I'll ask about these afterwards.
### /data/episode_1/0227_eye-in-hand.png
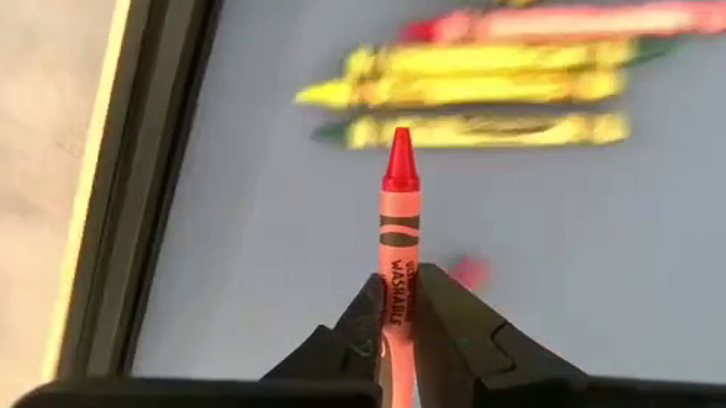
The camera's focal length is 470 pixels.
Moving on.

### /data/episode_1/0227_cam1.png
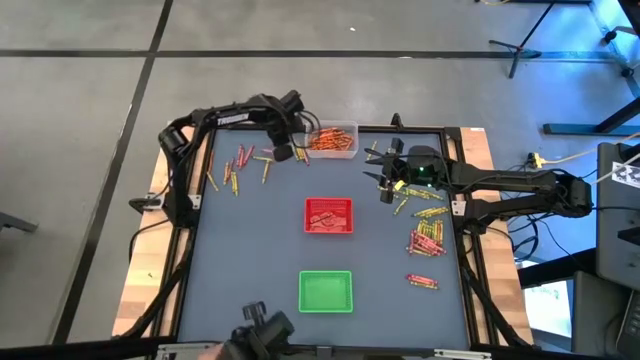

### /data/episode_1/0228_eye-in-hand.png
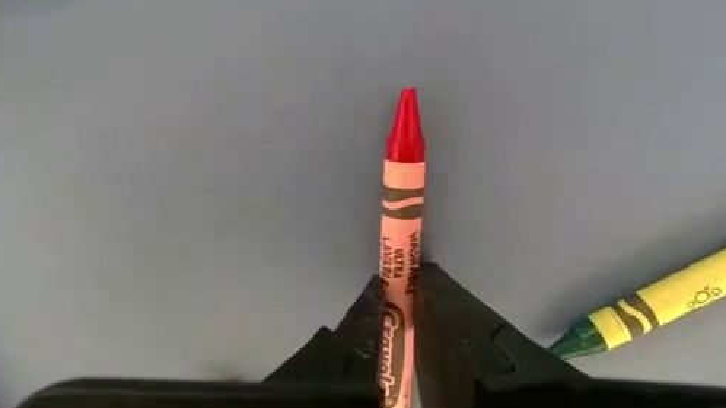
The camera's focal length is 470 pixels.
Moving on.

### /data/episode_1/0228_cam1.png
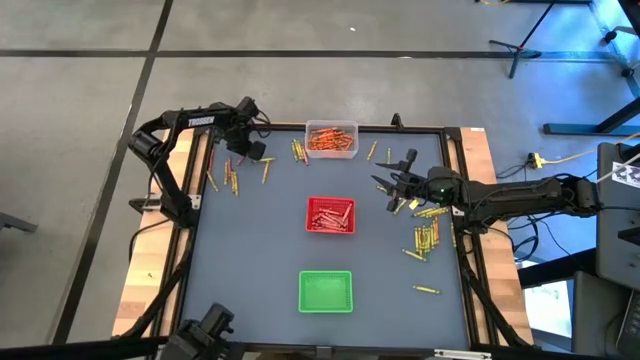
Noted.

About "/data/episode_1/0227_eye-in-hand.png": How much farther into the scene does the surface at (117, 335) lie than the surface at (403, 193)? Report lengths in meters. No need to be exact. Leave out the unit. 0.07
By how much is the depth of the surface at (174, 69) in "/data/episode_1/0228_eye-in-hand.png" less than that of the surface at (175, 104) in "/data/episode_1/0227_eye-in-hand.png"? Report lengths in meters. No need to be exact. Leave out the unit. 0.05
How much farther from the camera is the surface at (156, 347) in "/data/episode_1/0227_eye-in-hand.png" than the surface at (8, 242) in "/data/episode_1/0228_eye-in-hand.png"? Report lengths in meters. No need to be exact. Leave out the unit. 0.07
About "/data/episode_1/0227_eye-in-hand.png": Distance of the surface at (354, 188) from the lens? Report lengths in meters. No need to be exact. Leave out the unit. 0.16
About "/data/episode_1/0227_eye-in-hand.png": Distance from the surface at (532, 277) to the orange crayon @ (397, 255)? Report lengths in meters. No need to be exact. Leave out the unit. 0.08
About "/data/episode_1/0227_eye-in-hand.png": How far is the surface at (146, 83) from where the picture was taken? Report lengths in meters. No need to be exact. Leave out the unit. 0.14
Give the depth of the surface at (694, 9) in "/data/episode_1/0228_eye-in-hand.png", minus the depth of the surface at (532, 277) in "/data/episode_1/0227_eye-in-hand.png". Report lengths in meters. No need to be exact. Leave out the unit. -0.06
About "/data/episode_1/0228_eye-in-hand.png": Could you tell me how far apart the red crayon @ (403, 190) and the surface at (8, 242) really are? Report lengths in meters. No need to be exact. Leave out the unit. 0.10
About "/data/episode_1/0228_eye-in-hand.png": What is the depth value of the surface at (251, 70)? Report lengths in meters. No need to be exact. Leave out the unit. 0.10
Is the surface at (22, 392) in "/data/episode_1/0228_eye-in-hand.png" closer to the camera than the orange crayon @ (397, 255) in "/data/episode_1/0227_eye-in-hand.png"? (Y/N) N.
